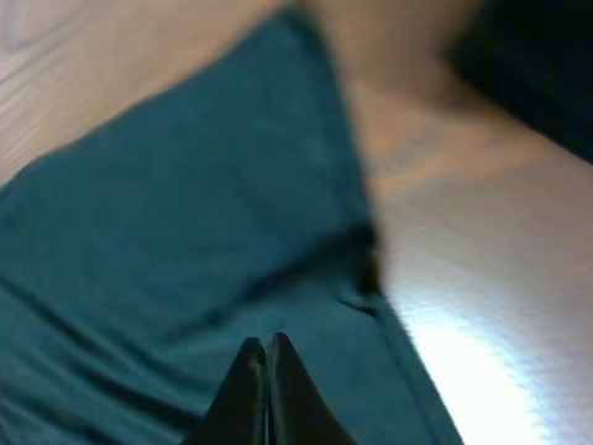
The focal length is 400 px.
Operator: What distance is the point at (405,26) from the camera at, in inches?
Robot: 7.3 inches
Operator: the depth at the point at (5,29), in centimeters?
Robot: 32.4 centimeters
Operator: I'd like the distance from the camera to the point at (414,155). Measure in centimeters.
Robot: 19.1 centimeters
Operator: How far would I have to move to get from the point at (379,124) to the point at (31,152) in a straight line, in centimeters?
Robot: 29.8 centimeters
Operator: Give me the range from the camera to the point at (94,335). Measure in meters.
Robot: 0.310 meters
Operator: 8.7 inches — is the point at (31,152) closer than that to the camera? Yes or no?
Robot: No
